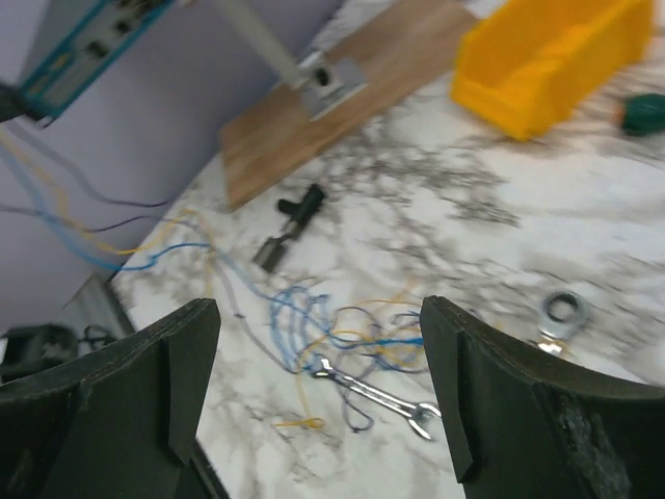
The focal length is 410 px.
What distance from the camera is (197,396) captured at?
0.122 metres

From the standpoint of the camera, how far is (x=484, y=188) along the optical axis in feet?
1.388

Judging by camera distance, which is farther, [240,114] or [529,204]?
[240,114]

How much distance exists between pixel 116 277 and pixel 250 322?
361mm

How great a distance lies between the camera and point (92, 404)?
0.233 feet

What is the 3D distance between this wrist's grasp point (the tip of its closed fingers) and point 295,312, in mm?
327

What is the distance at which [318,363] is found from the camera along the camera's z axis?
0.419 m

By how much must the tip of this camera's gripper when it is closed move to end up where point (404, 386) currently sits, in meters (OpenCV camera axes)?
(0.068, 0.100, 0.214)

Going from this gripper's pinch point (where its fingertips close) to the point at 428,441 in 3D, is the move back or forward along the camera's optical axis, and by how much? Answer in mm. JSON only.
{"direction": "forward", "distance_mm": 182}

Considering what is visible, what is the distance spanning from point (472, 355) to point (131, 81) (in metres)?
0.744

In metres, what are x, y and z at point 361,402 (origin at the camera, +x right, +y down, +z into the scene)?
(0.024, 0.140, 0.376)

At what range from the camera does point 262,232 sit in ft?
1.871

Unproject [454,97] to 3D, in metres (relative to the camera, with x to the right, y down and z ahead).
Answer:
(0.138, -0.178, 0.469)

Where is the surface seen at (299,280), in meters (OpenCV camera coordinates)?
(-0.043, 0.034, 0.491)

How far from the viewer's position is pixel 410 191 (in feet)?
1.545

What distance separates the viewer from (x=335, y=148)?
58.2cm

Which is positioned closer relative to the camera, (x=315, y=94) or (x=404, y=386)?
(x=404, y=386)

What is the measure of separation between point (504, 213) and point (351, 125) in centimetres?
26.4

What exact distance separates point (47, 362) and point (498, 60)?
0.613 m

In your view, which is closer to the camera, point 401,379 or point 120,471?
point 120,471

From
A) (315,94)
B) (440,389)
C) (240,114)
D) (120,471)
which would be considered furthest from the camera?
(240,114)

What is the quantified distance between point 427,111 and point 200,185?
16.33 inches

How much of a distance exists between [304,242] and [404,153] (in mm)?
167

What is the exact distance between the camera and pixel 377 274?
0.438m

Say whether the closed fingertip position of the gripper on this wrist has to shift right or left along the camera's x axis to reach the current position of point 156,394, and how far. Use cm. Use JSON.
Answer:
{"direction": "left", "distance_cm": 3.6}

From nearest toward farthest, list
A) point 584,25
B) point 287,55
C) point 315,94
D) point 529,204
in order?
point 529,204 < point 584,25 < point 287,55 < point 315,94

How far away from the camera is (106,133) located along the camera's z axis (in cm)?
67.6
